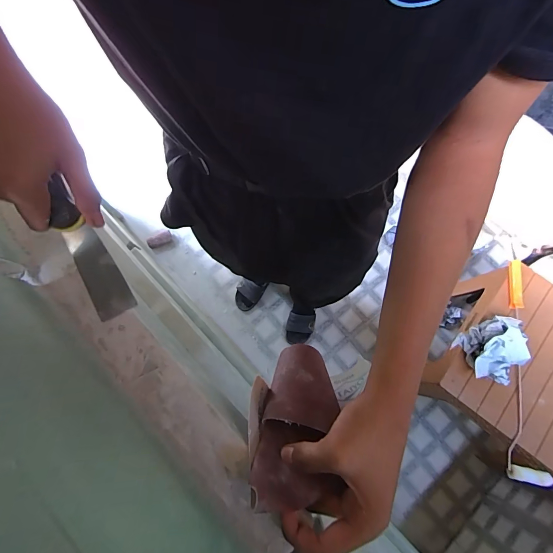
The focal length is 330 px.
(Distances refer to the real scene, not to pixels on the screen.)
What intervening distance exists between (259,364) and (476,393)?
75.3cm

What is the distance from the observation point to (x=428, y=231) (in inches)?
11.68

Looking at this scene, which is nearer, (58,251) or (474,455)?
(58,251)

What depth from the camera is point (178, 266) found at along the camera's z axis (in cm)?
146.3

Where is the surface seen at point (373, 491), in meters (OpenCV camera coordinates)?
(0.070, 0.156, 0.239)

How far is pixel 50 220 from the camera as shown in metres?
0.288

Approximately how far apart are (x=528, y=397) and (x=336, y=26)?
41.90 inches

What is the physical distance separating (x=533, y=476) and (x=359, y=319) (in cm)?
72.0

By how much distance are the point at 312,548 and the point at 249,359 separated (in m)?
1.128

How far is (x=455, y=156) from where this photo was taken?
283 millimetres

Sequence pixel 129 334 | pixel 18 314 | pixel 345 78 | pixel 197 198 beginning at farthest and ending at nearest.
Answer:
1. pixel 18 314
2. pixel 197 198
3. pixel 129 334
4. pixel 345 78

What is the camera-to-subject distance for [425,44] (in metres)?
0.193

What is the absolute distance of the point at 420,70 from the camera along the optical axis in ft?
0.684

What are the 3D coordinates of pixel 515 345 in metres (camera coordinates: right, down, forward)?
(0.590, 0.169, 0.818)

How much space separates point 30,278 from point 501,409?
1.059 meters

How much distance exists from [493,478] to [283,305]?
0.970 meters

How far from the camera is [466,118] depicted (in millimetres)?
273

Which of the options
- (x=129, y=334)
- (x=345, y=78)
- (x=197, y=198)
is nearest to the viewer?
(x=345, y=78)

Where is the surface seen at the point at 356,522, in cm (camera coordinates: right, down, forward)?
(5.8, 18.0, 24.2)

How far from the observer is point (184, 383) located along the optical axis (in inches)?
11.49

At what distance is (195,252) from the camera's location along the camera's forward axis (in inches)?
59.37

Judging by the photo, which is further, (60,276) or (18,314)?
(18,314)

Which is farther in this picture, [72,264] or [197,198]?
[197,198]
